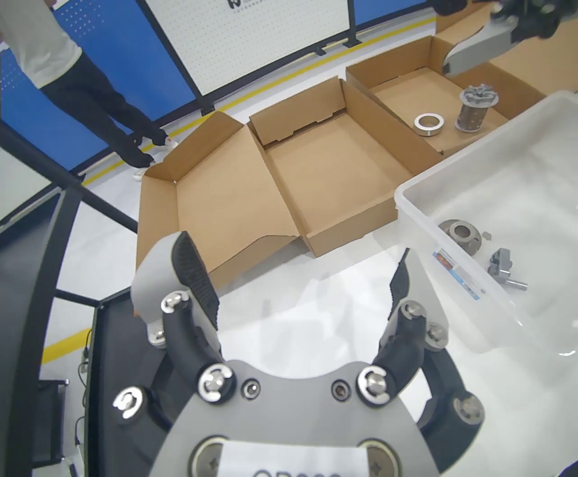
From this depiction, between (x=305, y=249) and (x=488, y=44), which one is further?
(x=305, y=249)

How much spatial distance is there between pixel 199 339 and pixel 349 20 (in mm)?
2399

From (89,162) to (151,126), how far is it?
2.719ft

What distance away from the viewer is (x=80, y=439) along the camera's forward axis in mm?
827

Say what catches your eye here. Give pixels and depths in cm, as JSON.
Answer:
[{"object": "bracket", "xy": [503, 271], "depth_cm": 23.6}, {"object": "bin", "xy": [451, 180], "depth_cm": 26.9}, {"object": "hub", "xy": [461, 233], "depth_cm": 27.9}, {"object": "cylinder", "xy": [473, 108], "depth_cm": 32.1}]

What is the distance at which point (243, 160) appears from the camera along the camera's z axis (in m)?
0.382

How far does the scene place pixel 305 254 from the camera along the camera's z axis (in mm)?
330

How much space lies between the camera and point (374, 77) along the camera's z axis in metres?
0.466

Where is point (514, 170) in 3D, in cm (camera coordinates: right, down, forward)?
(35.6, -10.8, 30.9)

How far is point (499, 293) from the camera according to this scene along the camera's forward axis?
0.564ft

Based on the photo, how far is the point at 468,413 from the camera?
0.200 ft

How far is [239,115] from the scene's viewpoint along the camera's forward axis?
5.485 feet

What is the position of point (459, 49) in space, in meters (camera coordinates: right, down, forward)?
(0.134, -0.146, 0.149)

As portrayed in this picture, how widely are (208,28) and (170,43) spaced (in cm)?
28.1

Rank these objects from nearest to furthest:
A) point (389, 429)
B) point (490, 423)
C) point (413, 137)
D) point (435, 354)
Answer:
point (389, 429)
point (435, 354)
point (490, 423)
point (413, 137)

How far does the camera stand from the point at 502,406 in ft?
0.651

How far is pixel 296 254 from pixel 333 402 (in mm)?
279

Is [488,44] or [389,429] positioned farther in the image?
[488,44]
